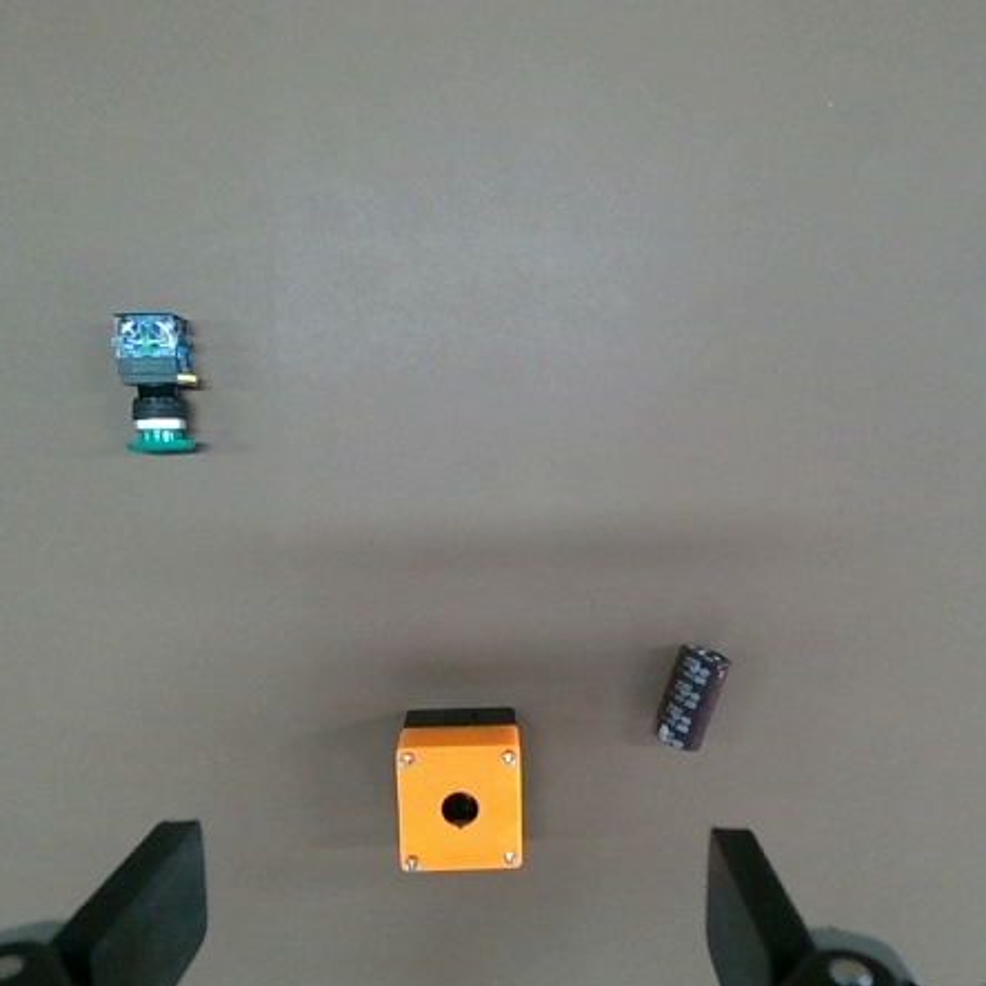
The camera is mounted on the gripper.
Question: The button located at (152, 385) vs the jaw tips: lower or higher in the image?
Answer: higher

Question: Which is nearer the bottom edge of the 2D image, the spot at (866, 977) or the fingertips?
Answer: the spot at (866, 977)

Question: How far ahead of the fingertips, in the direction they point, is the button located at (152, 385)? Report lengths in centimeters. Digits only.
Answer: 34.4

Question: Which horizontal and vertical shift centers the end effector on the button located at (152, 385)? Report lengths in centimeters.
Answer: 19.7 to the left; 10.8 up

